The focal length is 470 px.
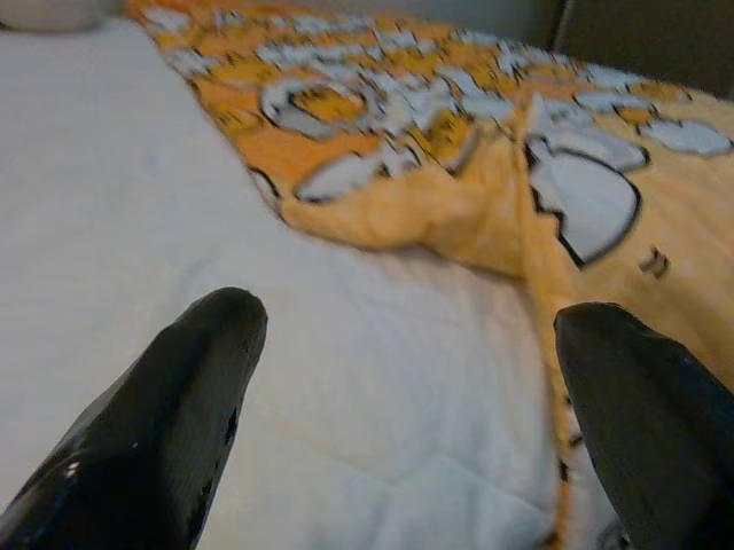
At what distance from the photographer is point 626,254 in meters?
0.31

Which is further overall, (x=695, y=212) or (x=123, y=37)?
(x=123, y=37)

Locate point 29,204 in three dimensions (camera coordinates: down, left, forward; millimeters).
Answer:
(-61, 291, 395)

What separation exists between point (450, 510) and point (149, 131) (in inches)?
19.90

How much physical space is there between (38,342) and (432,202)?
0.893 ft

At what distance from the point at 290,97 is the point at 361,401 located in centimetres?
47.3

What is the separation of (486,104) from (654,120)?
234mm

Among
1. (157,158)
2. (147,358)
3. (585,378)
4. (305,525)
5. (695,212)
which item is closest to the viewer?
(147,358)

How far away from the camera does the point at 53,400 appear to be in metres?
0.25

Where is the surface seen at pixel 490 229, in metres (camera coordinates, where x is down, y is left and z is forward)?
(-0.033, -0.085, 0.334)

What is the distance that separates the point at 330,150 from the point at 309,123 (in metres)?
0.08

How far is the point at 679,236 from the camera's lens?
1.072 feet

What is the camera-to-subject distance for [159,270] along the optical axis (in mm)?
338

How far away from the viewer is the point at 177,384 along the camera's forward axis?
0.211 feet

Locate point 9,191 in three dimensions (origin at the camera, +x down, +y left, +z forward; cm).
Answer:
(-7.4, 31.7, 40.7)

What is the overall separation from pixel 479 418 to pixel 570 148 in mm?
225

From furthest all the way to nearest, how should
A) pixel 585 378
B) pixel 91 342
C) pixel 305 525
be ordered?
pixel 91 342 → pixel 305 525 → pixel 585 378

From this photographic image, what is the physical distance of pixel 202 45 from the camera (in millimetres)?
822

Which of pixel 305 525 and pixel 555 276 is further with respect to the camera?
pixel 555 276

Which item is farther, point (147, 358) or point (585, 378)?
point (585, 378)

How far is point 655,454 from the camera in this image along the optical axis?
0.07 m

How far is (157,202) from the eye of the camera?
1.359ft

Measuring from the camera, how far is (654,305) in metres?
0.31
